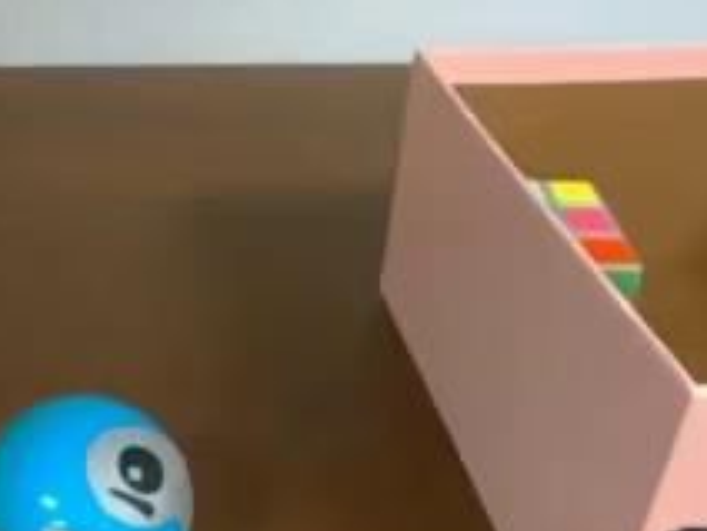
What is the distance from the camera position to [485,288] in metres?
0.343

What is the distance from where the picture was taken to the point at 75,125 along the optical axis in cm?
53.5

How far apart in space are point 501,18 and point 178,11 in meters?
0.186

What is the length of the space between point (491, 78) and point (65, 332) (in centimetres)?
17.9

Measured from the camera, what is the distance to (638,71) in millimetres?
410

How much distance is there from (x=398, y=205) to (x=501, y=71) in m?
0.060

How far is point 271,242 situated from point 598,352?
207 millimetres

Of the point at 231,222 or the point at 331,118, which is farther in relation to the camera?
the point at 331,118

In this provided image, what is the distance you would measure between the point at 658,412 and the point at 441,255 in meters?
0.129

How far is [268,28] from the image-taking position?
613 mm

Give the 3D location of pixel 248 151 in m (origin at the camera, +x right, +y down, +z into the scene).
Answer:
(-0.052, -0.056, 0.529)

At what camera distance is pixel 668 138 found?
0.430m

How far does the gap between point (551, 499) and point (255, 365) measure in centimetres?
12.4

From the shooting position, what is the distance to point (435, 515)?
0.342m

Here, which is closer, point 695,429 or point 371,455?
point 695,429

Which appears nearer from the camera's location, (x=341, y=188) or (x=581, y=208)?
(x=581, y=208)

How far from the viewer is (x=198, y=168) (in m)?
0.511

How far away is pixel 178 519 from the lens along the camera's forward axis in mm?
272

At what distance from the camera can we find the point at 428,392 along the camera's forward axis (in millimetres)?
392

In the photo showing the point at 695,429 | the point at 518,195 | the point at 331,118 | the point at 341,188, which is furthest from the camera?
the point at 331,118

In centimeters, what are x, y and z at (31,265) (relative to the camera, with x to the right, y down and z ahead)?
(-13.1, 0.0, 42.7)

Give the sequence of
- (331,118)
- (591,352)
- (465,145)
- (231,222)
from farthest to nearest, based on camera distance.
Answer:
(331,118) → (231,222) → (465,145) → (591,352)

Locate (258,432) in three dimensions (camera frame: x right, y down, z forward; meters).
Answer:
(-0.032, 0.055, 0.362)
